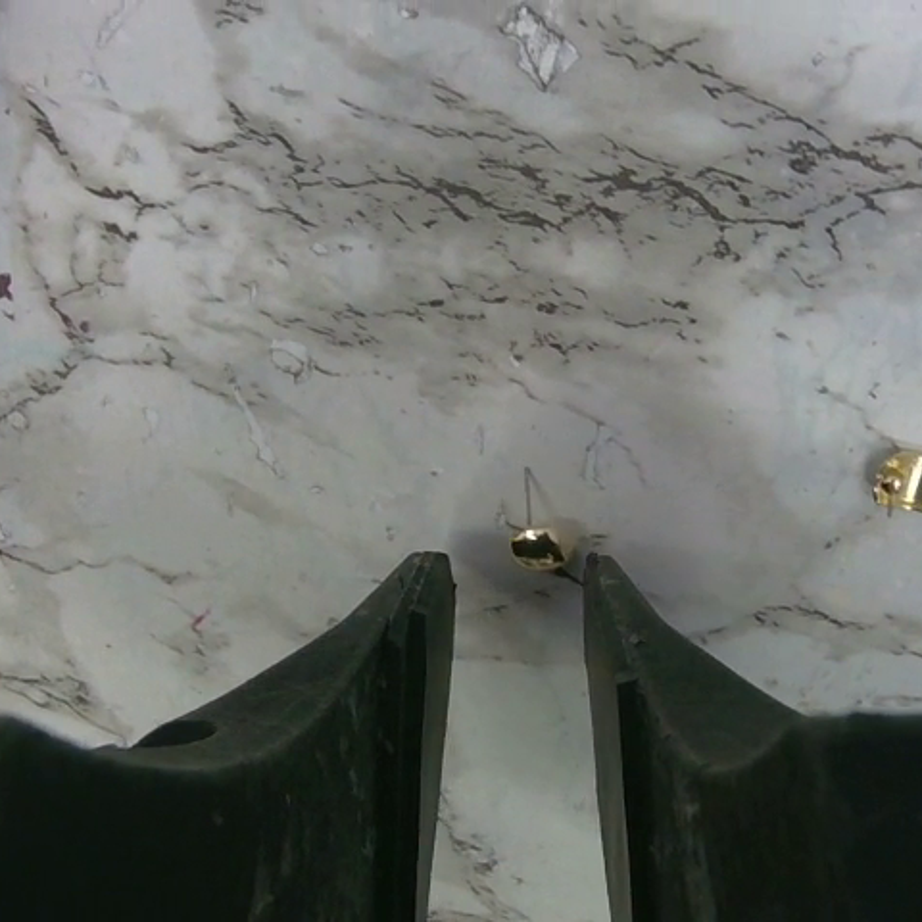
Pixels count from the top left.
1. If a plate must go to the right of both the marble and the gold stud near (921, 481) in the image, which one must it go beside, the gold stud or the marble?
The gold stud.
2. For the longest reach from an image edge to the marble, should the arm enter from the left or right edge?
Right.
